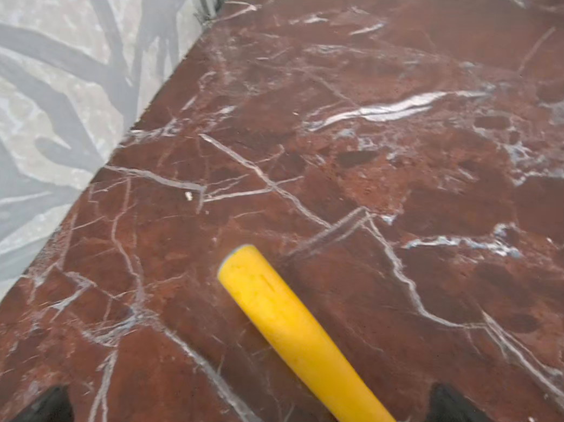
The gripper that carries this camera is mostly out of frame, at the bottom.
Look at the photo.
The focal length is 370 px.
Only counting the approach direction, the yellow shovel is forward of the fingertip plane by eight centimetres.
